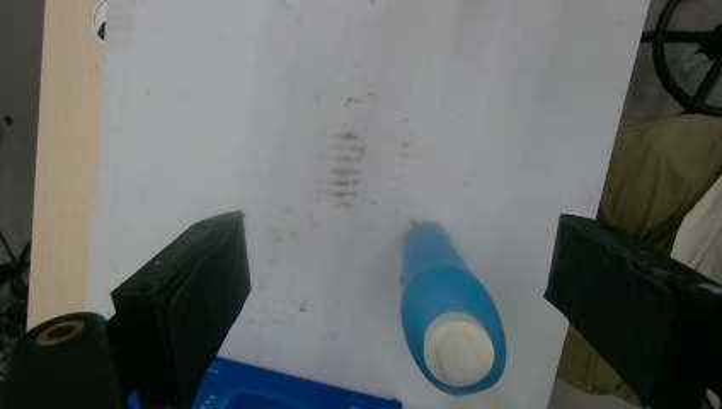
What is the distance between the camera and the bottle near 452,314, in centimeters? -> 18.2
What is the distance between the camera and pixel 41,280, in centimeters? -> 42.9
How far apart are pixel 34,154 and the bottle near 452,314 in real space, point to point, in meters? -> 1.438
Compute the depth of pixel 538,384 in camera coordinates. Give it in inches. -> 14.2
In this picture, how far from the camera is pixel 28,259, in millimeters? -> 1173
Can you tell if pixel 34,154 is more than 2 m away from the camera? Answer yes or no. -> No
